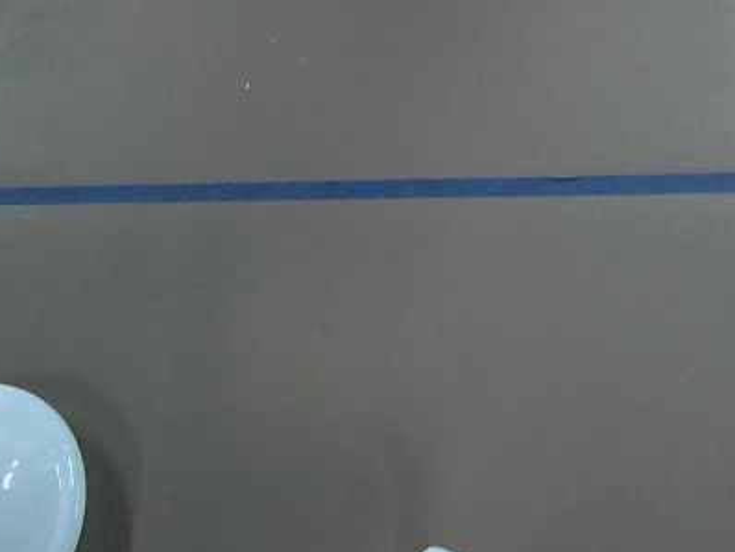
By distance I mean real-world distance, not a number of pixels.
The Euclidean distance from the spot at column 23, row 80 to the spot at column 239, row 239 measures 0.162 m.
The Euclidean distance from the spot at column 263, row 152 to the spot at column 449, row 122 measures 0.089 m.
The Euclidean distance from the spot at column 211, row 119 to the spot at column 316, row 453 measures 0.174 m.
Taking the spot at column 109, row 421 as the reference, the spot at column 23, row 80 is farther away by 0.086 m.
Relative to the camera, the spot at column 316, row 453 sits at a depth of 0.344 m.
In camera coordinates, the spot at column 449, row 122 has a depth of 0.395 m.
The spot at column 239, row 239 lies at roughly 0.389 m from the camera.
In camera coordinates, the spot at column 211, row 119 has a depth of 0.418 m.
